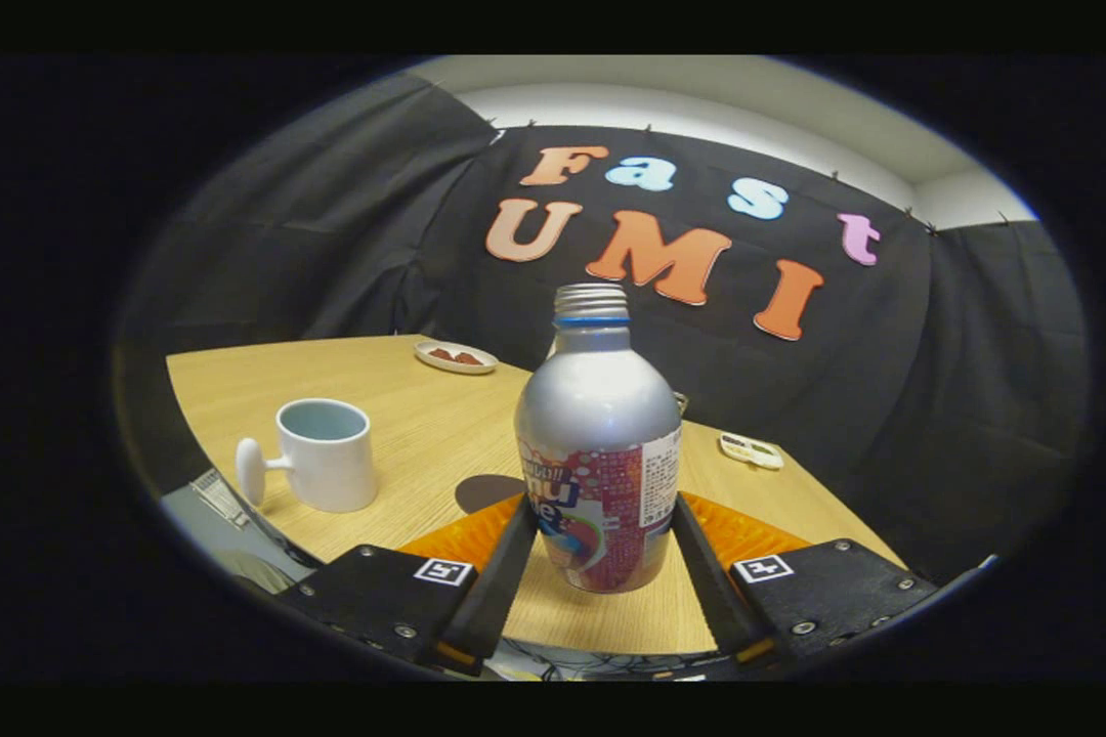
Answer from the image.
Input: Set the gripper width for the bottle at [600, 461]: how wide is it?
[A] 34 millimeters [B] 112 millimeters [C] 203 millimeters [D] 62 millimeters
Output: [D] 62 millimeters
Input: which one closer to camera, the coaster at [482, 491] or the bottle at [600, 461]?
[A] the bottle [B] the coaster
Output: [A] the bottle
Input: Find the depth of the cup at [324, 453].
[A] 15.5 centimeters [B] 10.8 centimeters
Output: [A] 15.5 centimeters
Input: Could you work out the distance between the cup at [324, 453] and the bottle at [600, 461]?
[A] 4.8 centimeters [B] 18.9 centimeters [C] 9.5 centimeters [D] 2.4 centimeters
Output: [B] 18.9 centimeters
